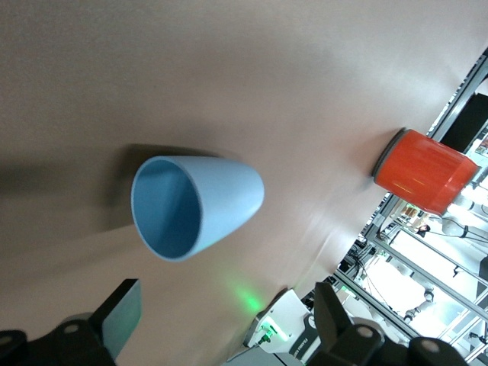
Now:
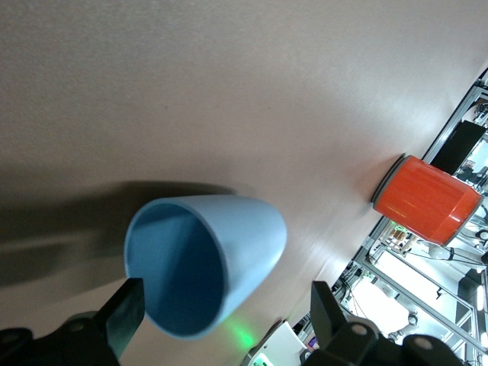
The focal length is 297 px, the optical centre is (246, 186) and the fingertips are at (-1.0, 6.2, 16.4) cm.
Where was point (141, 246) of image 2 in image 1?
[145, 196]
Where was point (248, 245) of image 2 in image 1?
[227, 201]
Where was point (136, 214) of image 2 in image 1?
[138, 168]
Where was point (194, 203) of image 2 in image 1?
[185, 162]
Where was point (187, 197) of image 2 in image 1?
[180, 156]
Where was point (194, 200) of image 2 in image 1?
[185, 159]
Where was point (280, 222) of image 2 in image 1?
[259, 184]
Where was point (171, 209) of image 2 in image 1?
[167, 165]
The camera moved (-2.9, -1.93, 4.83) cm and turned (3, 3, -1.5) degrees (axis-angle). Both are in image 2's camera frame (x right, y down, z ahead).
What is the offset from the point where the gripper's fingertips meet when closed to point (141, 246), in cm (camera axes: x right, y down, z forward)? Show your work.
Match in image 1: (145, 196)
Lens distortion: small
Corrected for the turn = (145, 196) rotated by (-3, -3, 1.5) degrees = (127, 209)
Shift in y = 209 − 246 = -37 px
Pixels from centre = 209 − 186 = 23 px
Depth = (focal length × move down − pixels from centre × move ahead) / shift = (297 × (-1.93) − 23 × 4.83) / (-37) = (-573.21 − 111.09) / (-37) = -684.3 / (-37) = 18.5 cm
Right of the camera = (x − centre x) × depth / focal length = (141 − 246) × 18.5 / 297 = -6.5 cm
Down from the camera = (y − centre y) × depth / focal length = (246 − 186) × 18.5 / 297 = 3.7 cm
Offset = (right, down, depth) − fingertips = (-6.5, 3.7, 18.5) − (-1.0, 6.2, 16.4) = (-5.5, -2.5, 2.1) cm
If I closed now, would that point be between the fingertips? no
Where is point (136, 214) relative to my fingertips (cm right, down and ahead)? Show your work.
Match in image 1: (138, 168)
Lens distortion: small
Corrected for the turn = (138, 168) rotated by (-3, -3, 1.5) degrees = (121, 180)
Shift in y = 180 − 214 = -34 px
Pixels from centre = 180 − 186 = -6 px
Depth = (focal length × move down − pixels from centre × move ahead) / shift = (297 × (-1.93) − (-6) × 4.83) / (-34) = (-573.21 − (-28.98)) / (-34) = -544.23 / (-34) = 16.0 cm
Right of the camera = (x − centre x) × depth / focal length = (136 − 246) × 16.0 / 297 = -5.9 cm
Down from the camera = (y − centre y) × depth / focal length = (214 − 186) × 16.0 / 297 = 1.5 cm
Offset = (right, down, depth) − fingertips = (-5.9, 1.5, 16.0) − (-1.0, 6.2, 16.4) = (-4.9, -4.7, -0.4) cm
If I closed now, would that point be between the fingertips? no
